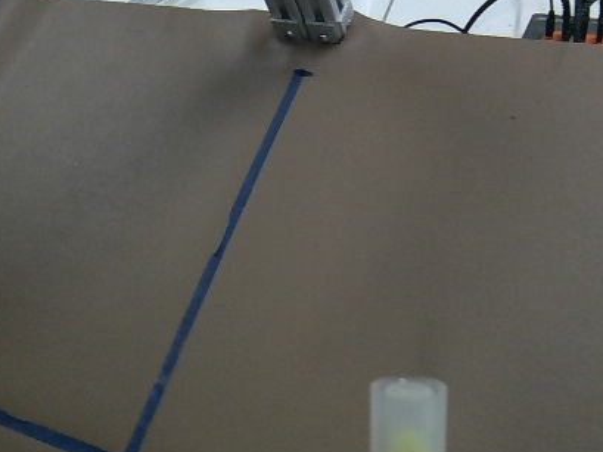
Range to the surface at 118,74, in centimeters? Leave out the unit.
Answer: 65.4
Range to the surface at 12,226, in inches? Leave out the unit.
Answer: 23.6
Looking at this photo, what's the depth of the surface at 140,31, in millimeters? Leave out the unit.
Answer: 675
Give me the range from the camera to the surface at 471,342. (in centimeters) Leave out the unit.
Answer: 43.2
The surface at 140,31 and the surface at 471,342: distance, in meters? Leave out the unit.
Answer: 0.444
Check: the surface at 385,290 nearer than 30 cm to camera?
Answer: no
